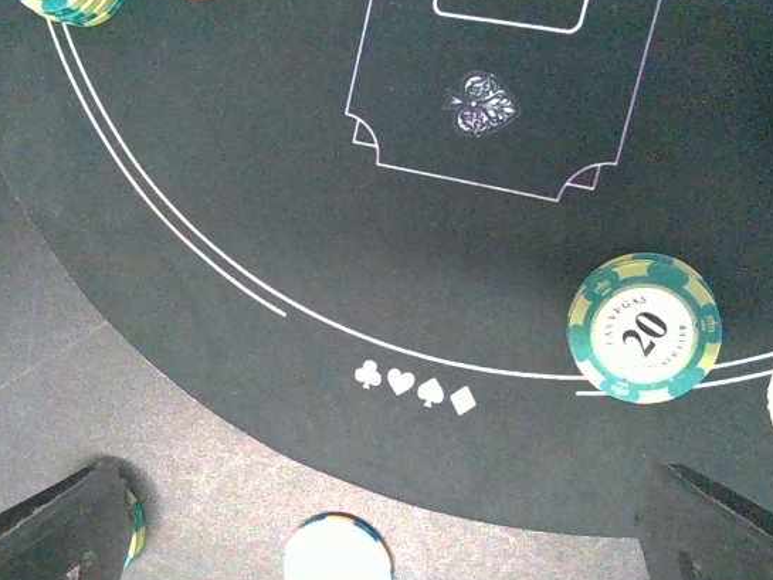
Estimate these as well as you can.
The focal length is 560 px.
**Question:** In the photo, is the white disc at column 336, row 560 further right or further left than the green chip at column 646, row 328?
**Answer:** left

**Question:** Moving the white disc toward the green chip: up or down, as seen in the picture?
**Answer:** up

